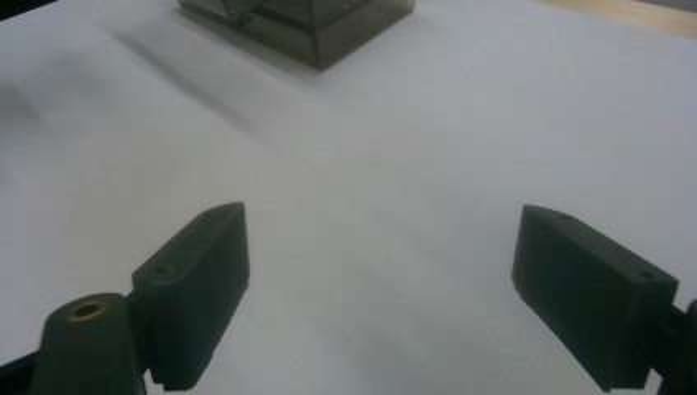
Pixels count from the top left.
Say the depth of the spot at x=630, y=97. Maybe 260 millimetres.
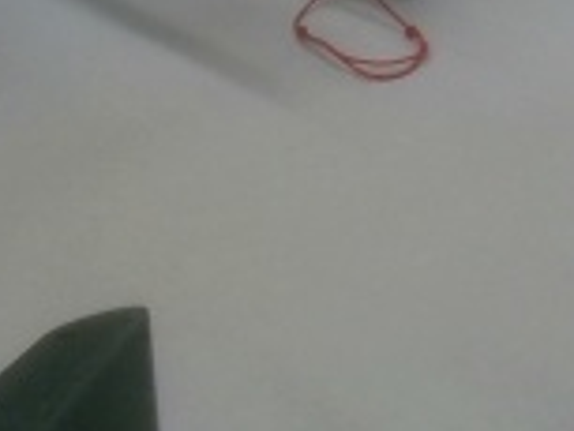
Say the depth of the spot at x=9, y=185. Maybe 276 millimetres.
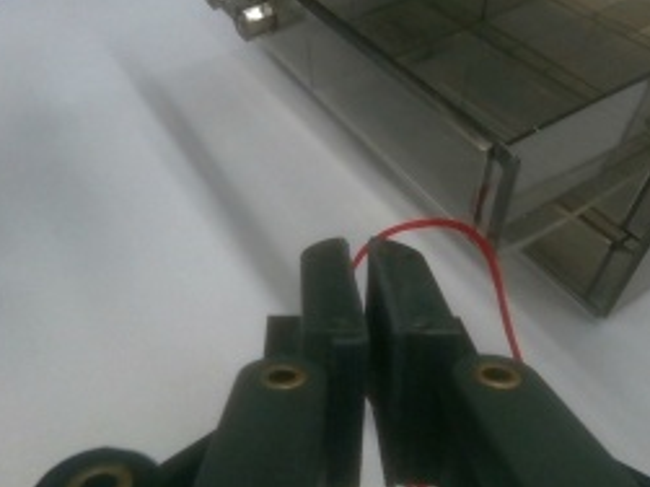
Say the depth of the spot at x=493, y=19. Maybe 184 millimetres.
